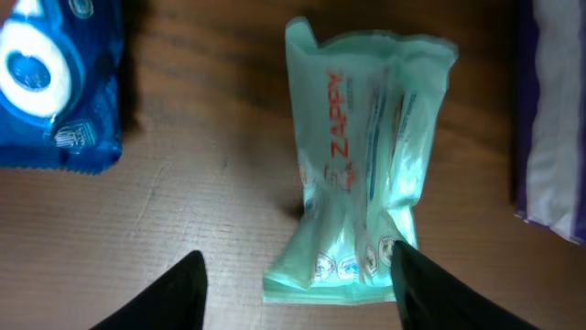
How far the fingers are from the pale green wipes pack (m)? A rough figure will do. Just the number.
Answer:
0.07
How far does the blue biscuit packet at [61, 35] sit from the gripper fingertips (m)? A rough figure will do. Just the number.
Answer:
0.10
